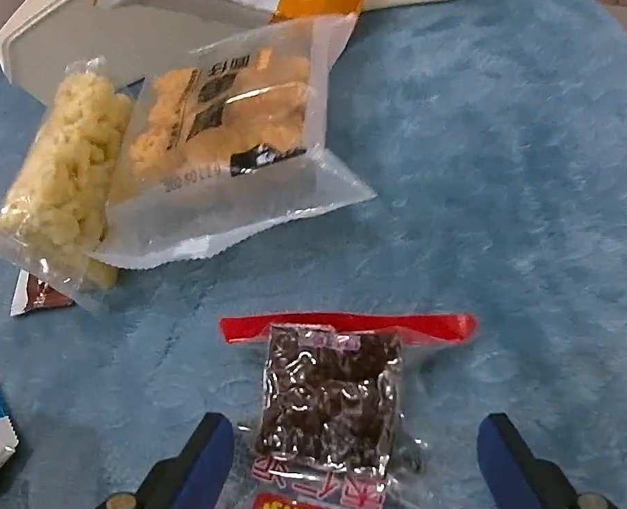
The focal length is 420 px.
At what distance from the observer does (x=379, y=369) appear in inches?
4.32

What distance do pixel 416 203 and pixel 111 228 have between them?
0.383 ft

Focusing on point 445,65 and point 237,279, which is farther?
point 445,65

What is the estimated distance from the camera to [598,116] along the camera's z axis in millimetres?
150

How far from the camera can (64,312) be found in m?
0.176

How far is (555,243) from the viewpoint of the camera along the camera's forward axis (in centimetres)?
13.0

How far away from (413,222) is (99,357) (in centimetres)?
13.9

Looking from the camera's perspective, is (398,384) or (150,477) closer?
(150,477)

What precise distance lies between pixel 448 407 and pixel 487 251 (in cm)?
5.5

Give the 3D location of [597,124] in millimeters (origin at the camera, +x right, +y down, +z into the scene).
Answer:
(122, -62, 148)

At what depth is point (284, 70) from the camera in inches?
5.90

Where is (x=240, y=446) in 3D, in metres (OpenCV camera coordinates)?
(-0.023, 0.057, 0.117)

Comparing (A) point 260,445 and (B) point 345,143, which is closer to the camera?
(A) point 260,445

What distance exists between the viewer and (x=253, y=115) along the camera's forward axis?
140 mm

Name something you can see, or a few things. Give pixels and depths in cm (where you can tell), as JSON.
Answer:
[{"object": "red-edged clear pack", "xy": [333, 439]}, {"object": "pale puffed snack bag", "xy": [65, 172], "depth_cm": 13.9}]

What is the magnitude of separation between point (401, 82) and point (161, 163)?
113 millimetres

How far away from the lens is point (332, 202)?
128mm

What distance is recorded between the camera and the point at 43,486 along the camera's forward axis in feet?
0.457
